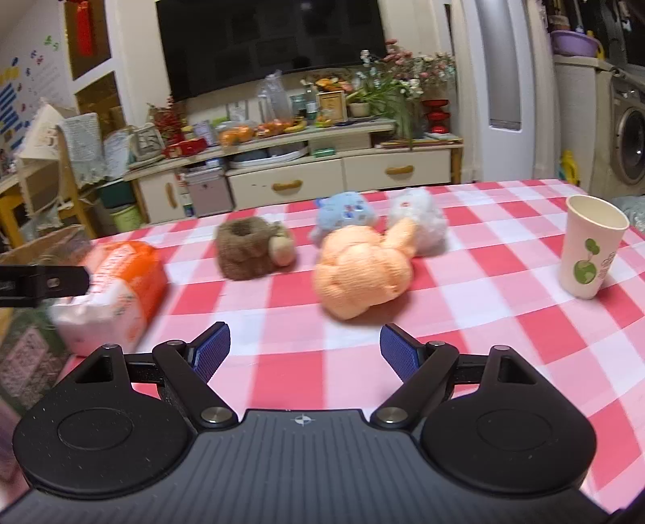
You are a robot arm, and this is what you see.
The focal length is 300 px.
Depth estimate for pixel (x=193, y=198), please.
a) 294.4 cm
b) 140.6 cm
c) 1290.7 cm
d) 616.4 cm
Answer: b)
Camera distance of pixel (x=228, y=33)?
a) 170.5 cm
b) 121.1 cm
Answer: b)
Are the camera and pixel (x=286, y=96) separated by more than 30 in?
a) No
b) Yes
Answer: b)
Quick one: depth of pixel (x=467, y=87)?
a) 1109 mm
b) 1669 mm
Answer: a)
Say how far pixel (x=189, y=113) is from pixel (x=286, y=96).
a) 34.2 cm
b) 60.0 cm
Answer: b)
